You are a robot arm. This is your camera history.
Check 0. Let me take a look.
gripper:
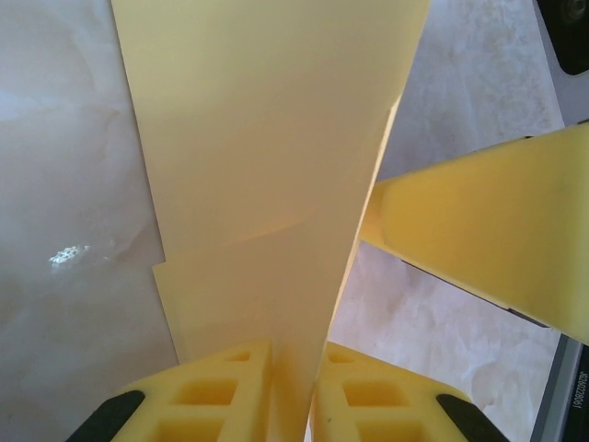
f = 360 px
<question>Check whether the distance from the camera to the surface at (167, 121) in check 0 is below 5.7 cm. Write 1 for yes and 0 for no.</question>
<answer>0</answer>
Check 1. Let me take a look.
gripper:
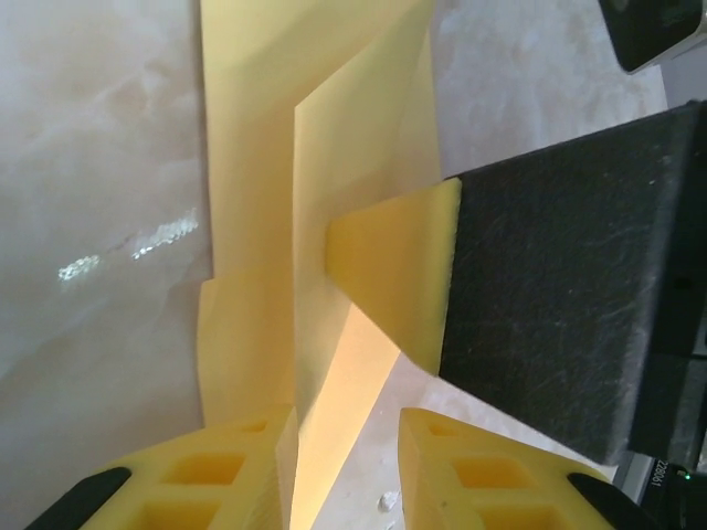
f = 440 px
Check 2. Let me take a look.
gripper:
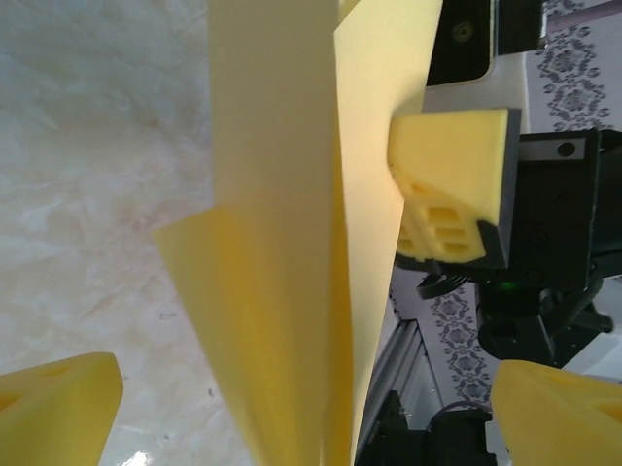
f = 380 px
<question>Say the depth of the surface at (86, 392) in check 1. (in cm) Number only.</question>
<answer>8.9</answer>
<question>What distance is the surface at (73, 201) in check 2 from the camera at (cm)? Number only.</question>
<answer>23.5</answer>
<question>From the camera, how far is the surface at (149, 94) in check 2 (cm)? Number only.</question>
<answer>30.7</answer>
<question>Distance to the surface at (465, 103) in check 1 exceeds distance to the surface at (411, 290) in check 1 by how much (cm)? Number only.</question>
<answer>9.8</answer>
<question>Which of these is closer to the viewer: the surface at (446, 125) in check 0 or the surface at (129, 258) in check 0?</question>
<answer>surface at (129, 258) in check 0</answer>
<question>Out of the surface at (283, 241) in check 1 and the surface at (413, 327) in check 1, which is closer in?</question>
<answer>surface at (413, 327) in check 1</answer>
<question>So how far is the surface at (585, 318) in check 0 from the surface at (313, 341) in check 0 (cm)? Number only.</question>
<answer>4.8</answer>
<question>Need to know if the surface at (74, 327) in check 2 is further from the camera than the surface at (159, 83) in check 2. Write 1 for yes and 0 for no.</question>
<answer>0</answer>
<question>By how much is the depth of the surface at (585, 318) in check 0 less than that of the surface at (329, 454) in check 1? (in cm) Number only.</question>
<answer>7.4</answer>
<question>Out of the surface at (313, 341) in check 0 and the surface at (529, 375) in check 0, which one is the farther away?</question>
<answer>surface at (529, 375) in check 0</answer>
